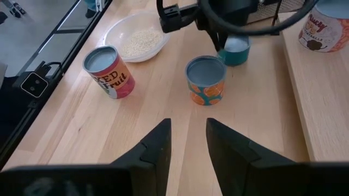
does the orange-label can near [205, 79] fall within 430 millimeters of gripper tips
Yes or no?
yes
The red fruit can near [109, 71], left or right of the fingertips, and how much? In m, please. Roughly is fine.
left by 0.12
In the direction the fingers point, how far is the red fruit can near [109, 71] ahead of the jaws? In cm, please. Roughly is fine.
20
